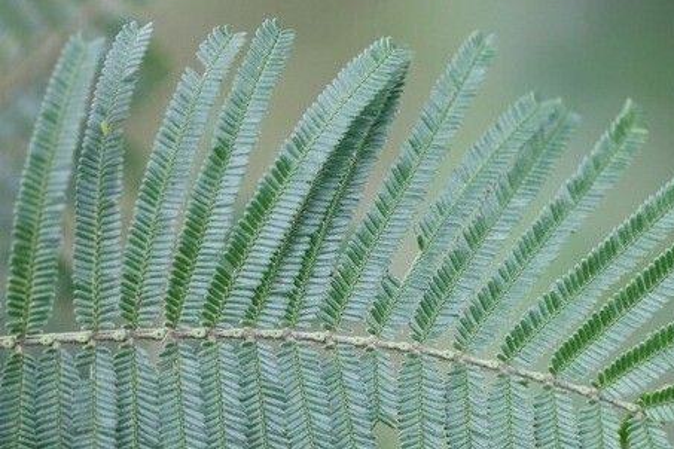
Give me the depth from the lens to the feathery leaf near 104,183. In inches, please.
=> 8 in
